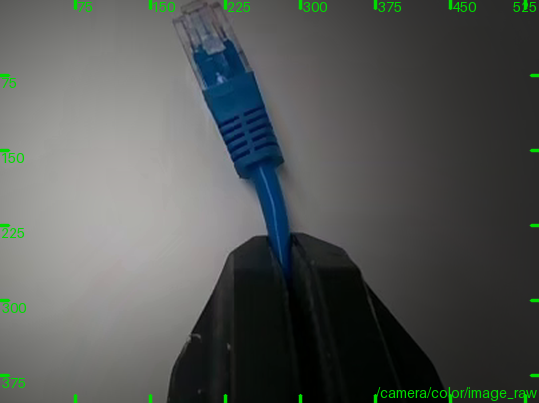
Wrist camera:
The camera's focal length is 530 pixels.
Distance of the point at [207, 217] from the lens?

I'd estimate 4.3 inches.

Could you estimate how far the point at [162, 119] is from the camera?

4.6 inches from the camera.

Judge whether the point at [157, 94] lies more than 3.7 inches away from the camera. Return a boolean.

true

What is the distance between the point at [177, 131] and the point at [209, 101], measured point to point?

Around 0.6 inches, point to point.

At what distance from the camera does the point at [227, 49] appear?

Around 4.7 inches.

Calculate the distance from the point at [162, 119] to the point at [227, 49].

approx 0.9 inches

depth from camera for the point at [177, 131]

Estimated at 4.6 inches.

